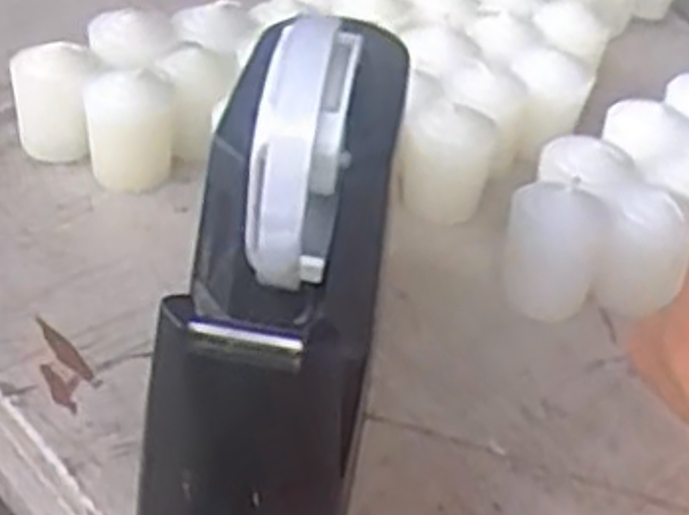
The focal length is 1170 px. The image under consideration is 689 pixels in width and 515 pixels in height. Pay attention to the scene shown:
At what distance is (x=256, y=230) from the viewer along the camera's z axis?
33.9 centimetres

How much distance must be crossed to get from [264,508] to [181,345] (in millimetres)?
52

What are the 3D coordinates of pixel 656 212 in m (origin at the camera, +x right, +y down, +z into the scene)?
(0.120, -0.017, 0.452)

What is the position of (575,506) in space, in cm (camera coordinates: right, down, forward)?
(7.5, 8.1, 38.5)

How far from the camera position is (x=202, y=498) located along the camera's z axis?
0.997 feet

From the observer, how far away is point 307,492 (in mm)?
304

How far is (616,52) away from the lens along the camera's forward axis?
0.670 m

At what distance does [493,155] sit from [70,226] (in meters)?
0.185

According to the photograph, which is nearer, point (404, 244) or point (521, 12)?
point (404, 244)

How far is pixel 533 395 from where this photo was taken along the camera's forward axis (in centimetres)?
42.6

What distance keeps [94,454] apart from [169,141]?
6.96 inches

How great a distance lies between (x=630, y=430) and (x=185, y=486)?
18.1cm

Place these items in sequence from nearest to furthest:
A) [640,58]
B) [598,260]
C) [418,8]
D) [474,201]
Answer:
[598,260] < [474,201] < [418,8] < [640,58]

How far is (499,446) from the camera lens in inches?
15.89

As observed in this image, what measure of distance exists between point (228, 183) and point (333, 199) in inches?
1.35

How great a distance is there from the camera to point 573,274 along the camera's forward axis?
46.1 cm

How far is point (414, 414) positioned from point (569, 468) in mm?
56

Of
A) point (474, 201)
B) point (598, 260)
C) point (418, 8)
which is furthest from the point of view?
point (418, 8)

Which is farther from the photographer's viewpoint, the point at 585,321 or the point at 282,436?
the point at 585,321

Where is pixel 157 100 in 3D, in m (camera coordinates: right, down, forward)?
(-0.080, -0.068, 0.501)

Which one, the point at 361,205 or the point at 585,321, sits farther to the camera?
the point at 585,321

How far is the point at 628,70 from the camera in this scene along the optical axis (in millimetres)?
676

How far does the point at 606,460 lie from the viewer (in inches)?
15.84
